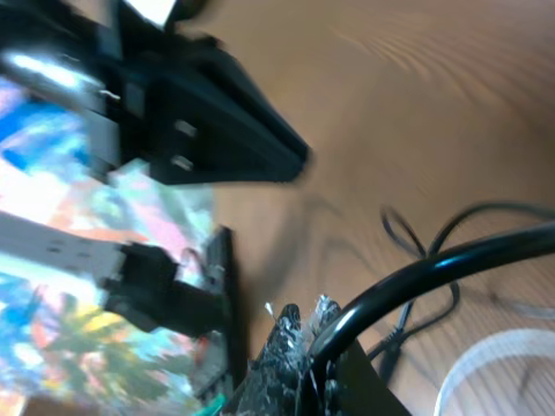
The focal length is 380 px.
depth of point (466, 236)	29 centimeters
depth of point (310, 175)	55 centimeters
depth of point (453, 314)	27 centimeters
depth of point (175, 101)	18 centimeters
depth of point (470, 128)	35 centimeters
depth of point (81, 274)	43 centimeters
